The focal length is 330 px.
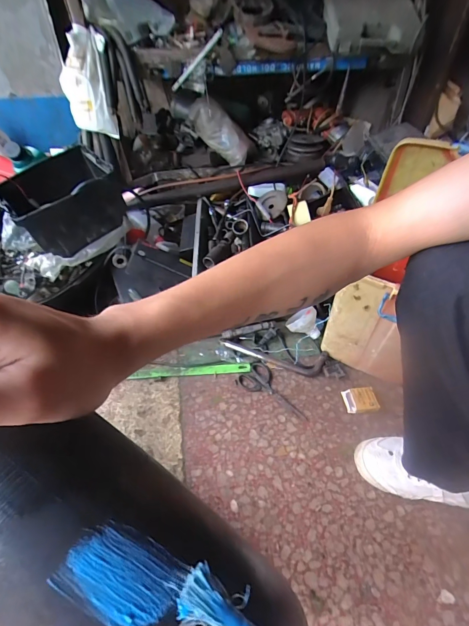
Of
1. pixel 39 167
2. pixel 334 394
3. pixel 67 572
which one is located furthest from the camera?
pixel 39 167

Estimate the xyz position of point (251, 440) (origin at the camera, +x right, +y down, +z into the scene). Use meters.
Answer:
(0.030, 0.229, 0.597)

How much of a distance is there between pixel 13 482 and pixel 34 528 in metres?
0.02

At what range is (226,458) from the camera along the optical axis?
22.59 inches

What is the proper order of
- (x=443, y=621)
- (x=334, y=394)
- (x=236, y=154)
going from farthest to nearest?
1. (x=236, y=154)
2. (x=334, y=394)
3. (x=443, y=621)

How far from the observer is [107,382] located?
174 millimetres

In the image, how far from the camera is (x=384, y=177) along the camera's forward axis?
601 mm

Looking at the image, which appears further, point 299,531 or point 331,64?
point 331,64

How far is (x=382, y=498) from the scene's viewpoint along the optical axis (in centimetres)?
53.1

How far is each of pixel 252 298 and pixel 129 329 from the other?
9.0 cm

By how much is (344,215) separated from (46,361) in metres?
0.26

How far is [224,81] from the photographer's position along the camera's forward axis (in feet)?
3.29

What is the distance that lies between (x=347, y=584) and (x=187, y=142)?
3.970ft

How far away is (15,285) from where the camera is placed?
0.68 m

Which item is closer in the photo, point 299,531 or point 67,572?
point 67,572

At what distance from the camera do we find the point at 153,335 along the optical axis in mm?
195

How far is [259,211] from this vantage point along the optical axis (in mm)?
934

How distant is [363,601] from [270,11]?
53.16 inches

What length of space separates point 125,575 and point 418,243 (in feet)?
0.90

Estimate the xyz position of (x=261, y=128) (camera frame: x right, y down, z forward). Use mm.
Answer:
(92, -627, 1128)

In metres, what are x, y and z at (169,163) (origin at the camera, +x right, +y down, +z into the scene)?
(-0.213, -0.491, 1.090)

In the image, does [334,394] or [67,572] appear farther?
[334,394]

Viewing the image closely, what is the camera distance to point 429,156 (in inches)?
21.99
